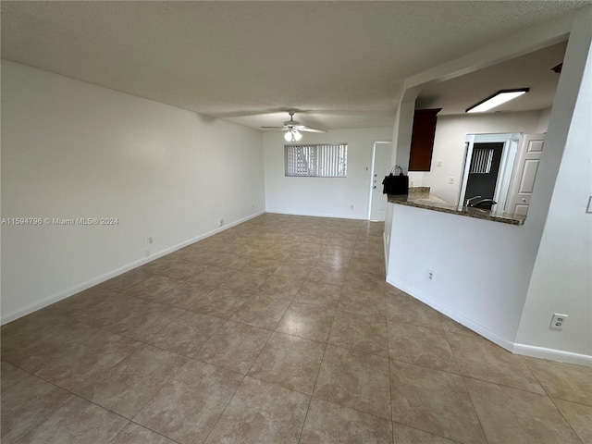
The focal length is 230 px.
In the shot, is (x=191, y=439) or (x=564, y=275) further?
(x=564, y=275)

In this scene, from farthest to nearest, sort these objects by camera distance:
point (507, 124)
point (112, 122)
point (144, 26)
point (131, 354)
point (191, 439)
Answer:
point (507, 124)
point (112, 122)
point (131, 354)
point (144, 26)
point (191, 439)

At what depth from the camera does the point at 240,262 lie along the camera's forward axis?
350 centimetres

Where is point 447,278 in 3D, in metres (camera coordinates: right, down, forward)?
(1.50, 0.57, 2.27)

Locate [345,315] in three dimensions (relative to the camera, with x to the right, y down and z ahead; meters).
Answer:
(0.49, 0.94, 2.28)

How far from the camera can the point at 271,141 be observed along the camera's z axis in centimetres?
637

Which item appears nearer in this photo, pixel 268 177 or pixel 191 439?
pixel 191 439

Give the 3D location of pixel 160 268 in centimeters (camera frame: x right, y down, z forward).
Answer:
(-194, 67, 327)

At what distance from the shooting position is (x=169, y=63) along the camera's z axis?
6.74ft

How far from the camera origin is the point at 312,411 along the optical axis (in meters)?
1.39

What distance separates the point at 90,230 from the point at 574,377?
4661 millimetres

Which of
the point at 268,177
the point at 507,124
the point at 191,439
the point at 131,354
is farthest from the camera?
the point at 268,177

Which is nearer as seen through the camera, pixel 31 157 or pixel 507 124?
pixel 31 157

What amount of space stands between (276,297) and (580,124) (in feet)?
8.98

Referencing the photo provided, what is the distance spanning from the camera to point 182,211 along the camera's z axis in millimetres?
4031

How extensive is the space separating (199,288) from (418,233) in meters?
2.63

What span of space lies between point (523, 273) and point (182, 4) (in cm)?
287

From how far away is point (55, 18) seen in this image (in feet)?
4.61

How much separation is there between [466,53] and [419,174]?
2.63 metres

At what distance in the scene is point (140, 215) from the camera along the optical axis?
329 cm

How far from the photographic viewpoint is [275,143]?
20.9 feet

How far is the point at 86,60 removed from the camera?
1.99 m

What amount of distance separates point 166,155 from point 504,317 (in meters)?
4.51
